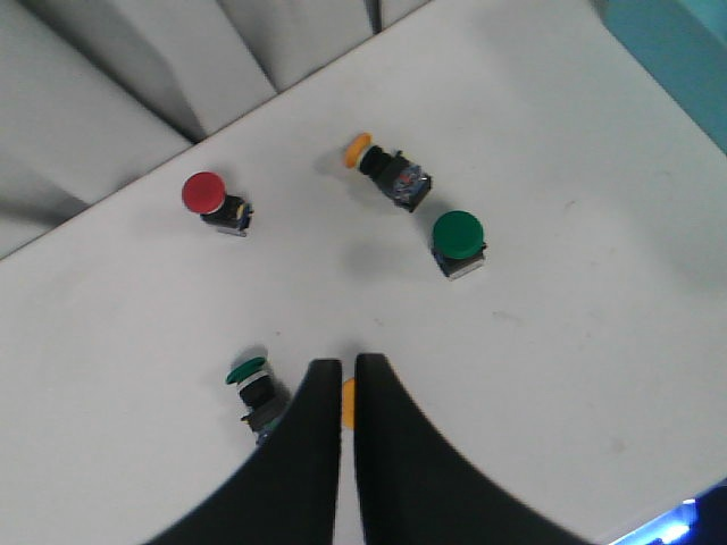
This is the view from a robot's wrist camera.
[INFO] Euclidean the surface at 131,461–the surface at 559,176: 46 centimeters
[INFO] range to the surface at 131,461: 50 centimeters
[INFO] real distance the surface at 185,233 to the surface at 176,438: 19 centimeters
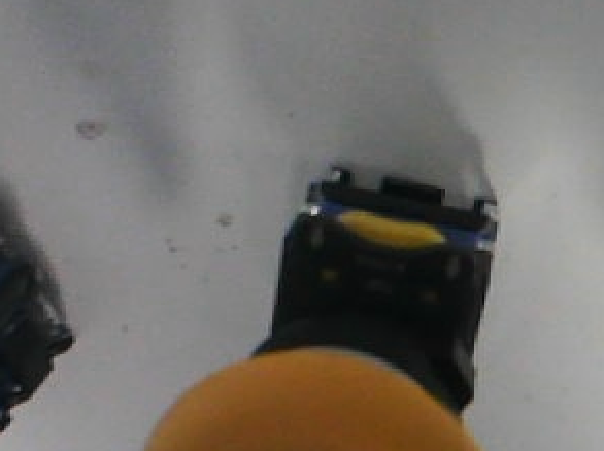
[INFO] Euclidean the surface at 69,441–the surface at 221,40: 9 centimeters
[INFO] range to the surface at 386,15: 17 centimeters
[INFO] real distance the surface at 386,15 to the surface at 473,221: 4 centimeters
